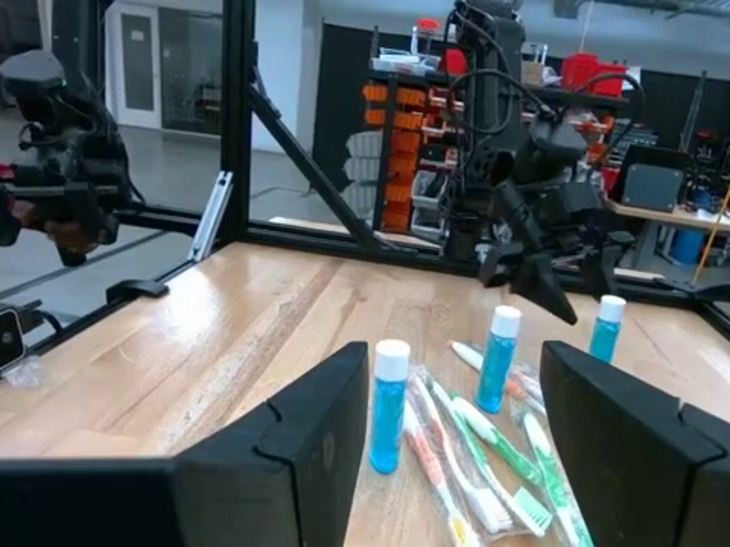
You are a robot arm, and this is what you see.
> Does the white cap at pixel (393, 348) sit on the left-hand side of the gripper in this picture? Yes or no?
yes
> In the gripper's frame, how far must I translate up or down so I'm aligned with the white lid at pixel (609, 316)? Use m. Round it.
Shift 0.13 meters down.
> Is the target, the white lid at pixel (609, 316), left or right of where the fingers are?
Right, judging by the image.
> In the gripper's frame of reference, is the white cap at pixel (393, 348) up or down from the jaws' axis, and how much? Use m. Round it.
Shift 0.10 meters down.
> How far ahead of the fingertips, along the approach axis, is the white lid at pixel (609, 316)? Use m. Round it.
Approximately 0.29 meters.
